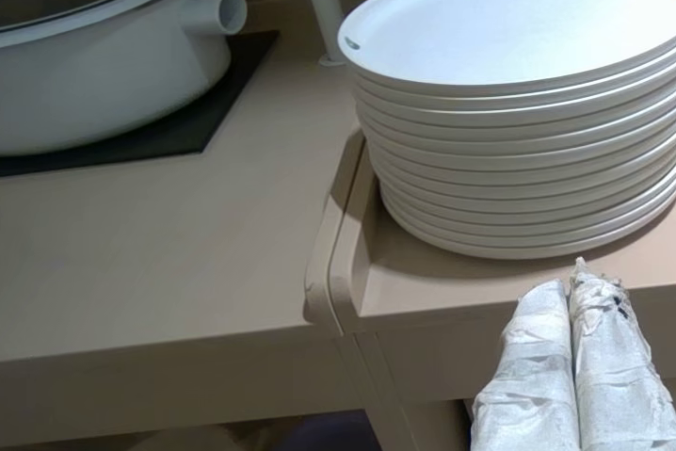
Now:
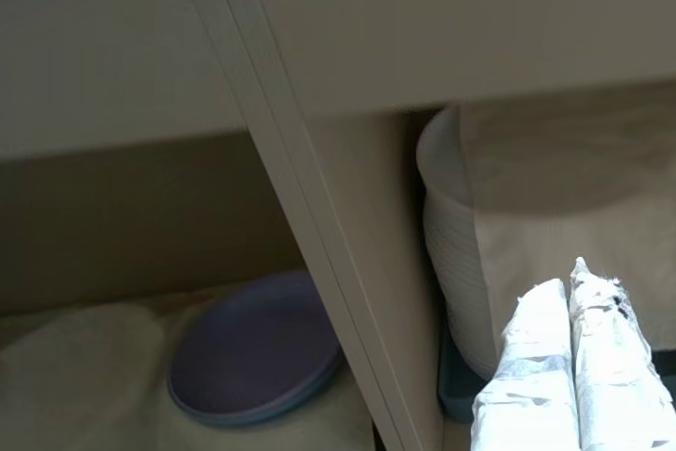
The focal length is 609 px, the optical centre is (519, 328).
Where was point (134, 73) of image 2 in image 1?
[299, 390]
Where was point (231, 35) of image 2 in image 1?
[366, 373]
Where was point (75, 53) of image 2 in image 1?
[265, 384]
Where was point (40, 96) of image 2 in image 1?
[234, 400]
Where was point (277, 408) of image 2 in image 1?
out of view
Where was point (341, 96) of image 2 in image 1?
[432, 395]
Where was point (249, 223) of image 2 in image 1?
hidden
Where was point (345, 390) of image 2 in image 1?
out of view
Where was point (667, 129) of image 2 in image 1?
hidden
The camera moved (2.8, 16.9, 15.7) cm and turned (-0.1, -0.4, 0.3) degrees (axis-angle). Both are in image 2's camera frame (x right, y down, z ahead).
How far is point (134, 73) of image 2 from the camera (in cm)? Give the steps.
Match in image 1: (299, 390)
Lens distortion: small
With the camera's turn undone = (299, 390) rotated by (0.1, 0.4, -0.3) degrees = (304, 390)
Shift in y = 390 - 73 = 317 px
Pixels from centre = 390 - 328 = 62 px
Depth = (focal length * move down - pixels from centre * move ahead) / shift = (609 * 16.9 - 62 * 15.7) / 317 = (10292.1 - 973.4) / 317 = 9318.7 / 317 = 29.4 cm
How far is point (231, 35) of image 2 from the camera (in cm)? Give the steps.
Match in image 1: (366, 373)
Lens distortion: small
With the camera's turn undone = (366, 373) rotated by (0.1, 0.4, -0.3) degrees = (371, 373)
Shift in y = 373 - 35 = 338 px
Pixels from centre = 373 - 328 = 45 px
Depth = (focal length * move down - pixels from centre * move ahead) / shift = (609 * 16.9 - 45 * 15.7) / 338 = (10292.1 - 706.5) / 338 = 9585.6 / 338 = 28.4 cm
